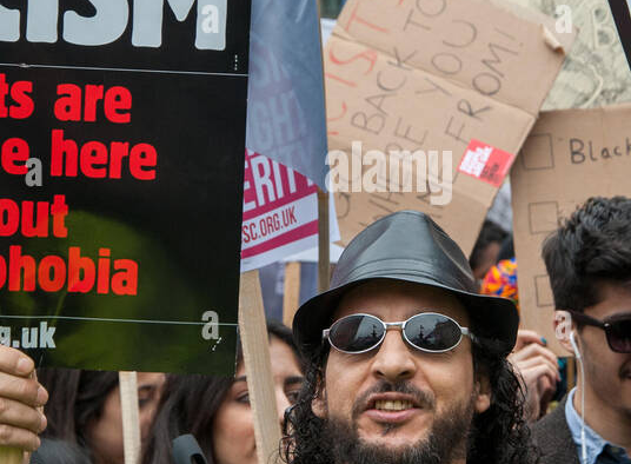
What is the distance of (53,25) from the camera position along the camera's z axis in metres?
3.16

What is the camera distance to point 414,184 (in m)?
5.09

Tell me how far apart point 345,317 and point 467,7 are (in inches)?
94.1

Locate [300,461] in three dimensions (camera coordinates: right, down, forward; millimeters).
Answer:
(-29, 455, 3031)

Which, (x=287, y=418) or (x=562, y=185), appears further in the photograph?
(x=562, y=185)

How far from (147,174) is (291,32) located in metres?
1.07

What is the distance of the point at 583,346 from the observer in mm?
3964

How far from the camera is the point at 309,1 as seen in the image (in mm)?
4113

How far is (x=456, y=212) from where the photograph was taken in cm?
504

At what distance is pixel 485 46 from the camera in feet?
16.8

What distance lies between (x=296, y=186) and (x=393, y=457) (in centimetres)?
210

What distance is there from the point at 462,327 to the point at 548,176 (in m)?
2.25

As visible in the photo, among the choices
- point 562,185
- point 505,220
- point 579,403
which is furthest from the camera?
point 505,220

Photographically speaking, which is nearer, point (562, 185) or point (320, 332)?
point (320, 332)

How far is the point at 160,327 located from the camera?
314 centimetres

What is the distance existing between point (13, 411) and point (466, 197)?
95.8 inches

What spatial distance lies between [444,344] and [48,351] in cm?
81

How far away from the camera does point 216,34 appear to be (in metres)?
3.16

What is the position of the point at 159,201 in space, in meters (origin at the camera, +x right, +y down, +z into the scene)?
(-0.32, -0.06, 3.13)

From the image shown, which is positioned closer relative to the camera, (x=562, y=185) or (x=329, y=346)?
(x=329, y=346)

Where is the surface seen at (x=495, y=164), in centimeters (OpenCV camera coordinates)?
(59, -22, 502)

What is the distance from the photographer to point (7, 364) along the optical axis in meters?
2.97

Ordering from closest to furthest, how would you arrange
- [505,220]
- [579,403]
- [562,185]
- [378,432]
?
1. [378,432]
2. [579,403]
3. [562,185]
4. [505,220]
